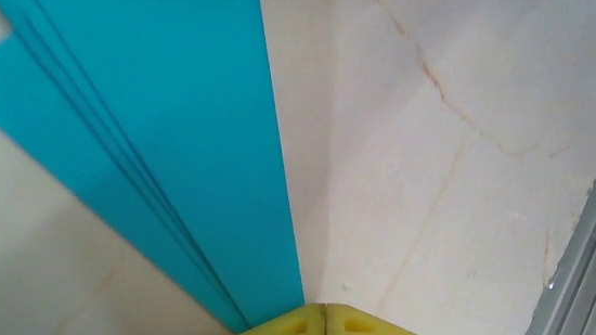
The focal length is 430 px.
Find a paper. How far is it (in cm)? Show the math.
Location: (157, 73)
Edge pixels: (9, 135), (273, 96)
Span in the image = sqrt((273 - 9)**2 + (135 - 96)**2) = 267 px
Physical span ~ 4.3 cm
Depth = focal length * physical span / span in the image = 430 * 4.3 / 267 = 6.9 cm
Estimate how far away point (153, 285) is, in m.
0.072
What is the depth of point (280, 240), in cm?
8.9
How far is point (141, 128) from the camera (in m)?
0.068
